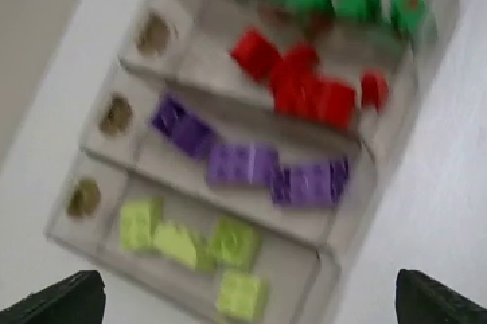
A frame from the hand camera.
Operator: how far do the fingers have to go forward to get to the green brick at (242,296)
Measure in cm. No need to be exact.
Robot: about 13 centimetres
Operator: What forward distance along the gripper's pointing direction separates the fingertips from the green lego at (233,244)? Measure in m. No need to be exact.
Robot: about 0.17 metres
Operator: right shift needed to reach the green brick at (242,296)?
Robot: nope
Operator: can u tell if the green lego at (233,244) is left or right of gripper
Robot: left
